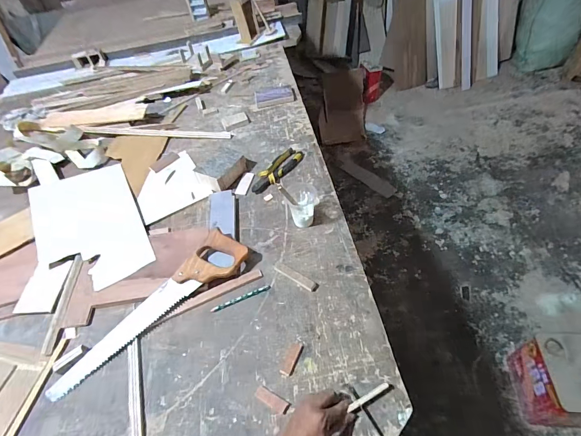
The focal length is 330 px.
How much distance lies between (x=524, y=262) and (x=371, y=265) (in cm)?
70.3

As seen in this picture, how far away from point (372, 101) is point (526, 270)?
1540mm

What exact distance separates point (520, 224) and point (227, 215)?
5.146 ft

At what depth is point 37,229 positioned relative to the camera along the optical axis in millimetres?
802

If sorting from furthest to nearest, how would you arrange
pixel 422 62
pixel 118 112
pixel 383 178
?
pixel 422 62
pixel 383 178
pixel 118 112

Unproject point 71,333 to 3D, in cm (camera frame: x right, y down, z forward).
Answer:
(-43.9, 23.2, 66.8)

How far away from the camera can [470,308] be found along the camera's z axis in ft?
4.636

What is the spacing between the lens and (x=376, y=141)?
7.085 ft

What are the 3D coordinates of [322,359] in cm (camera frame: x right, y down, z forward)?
(5.8, 25.3, 58.6)

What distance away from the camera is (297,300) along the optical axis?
660 mm

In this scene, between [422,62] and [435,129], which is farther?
[422,62]

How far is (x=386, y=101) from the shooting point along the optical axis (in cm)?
241.2

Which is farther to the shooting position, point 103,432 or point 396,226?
point 396,226

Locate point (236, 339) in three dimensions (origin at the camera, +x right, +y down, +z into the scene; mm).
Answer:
(-102, 230, 625)

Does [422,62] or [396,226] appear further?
[422,62]

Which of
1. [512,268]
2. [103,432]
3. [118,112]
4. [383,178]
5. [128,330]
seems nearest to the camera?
[103,432]

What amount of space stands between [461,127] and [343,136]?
0.777 m

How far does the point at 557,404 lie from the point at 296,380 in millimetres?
939

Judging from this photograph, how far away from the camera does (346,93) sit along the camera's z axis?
7.234 ft

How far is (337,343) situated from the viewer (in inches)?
23.62

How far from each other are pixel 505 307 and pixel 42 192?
5.645 feet

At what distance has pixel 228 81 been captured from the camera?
4.099 ft

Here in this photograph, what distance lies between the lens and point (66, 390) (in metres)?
0.602
